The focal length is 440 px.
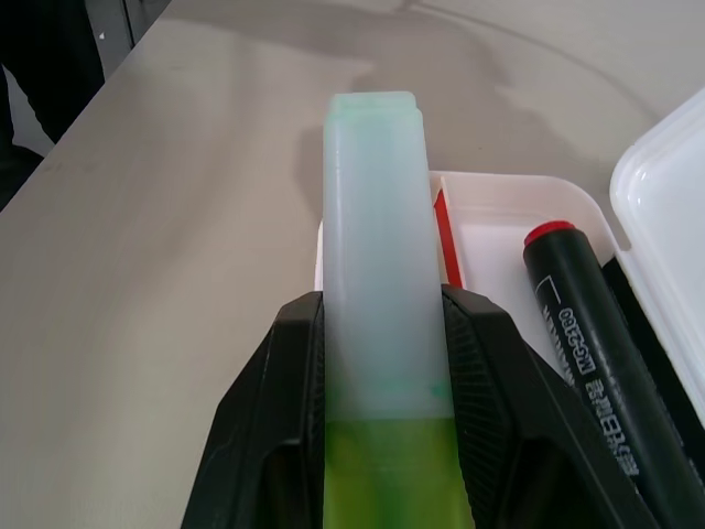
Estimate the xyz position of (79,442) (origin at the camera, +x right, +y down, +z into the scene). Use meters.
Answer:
(-0.062, 0.042, 0.100)

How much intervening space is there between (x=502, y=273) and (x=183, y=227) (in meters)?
0.107

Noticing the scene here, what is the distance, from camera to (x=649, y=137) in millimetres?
149

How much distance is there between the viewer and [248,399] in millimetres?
65

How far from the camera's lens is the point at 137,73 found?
19.6 cm

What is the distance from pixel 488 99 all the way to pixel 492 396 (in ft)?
0.574

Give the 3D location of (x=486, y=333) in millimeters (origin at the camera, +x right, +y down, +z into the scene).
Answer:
(23, 12, 71)

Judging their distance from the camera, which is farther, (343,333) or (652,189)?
(652,189)

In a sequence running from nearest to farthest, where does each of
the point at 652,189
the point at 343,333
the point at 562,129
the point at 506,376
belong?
the point at 506,376 < the point at 343,333 < the point at 652,189 < the point at 562,129

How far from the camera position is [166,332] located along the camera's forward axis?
0.119m

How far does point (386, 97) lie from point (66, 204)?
0.371ft

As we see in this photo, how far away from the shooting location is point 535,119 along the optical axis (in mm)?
195

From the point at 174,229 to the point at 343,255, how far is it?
73 millimetres

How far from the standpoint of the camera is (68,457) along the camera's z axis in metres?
0.098

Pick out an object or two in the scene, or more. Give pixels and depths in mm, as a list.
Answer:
- chunky mint-green highlighter (377, 365): 84 mm
- slim red-capped black marker (589, 343): 119 mm

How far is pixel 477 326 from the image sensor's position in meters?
0.072

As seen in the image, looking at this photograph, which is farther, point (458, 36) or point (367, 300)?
point (458, 36)

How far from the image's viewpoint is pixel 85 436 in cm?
10.1
